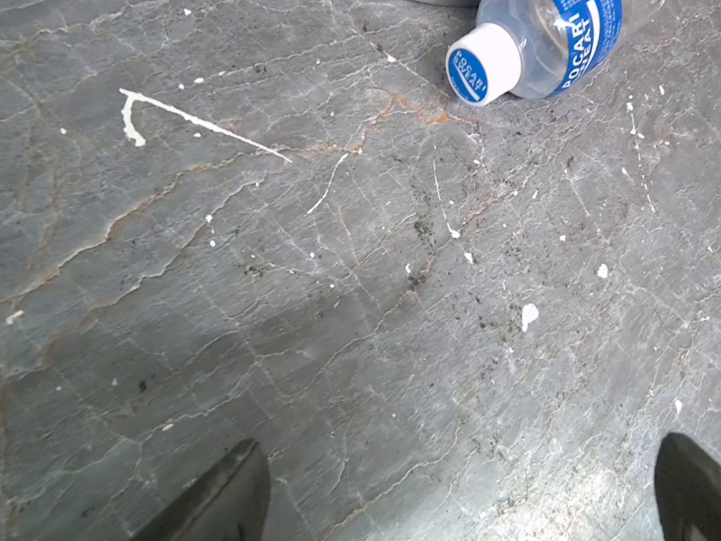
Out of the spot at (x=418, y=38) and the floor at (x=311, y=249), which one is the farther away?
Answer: My answer is the spot at (x=418, y=38).
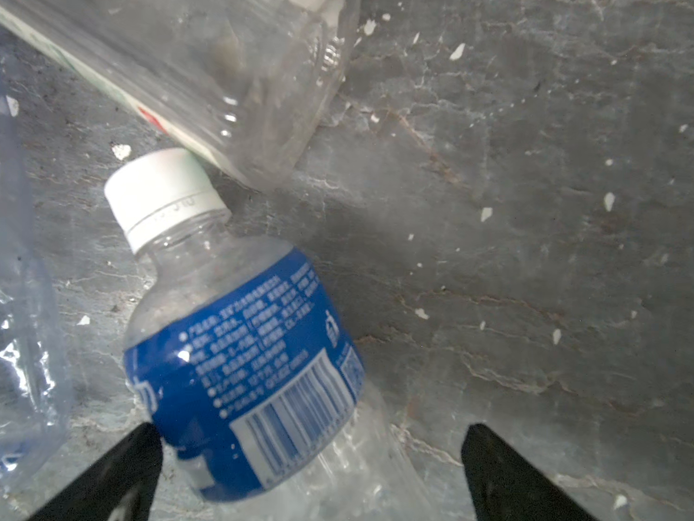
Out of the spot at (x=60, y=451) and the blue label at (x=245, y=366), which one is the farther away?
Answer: My answer is the spot at (x=60, y=451).
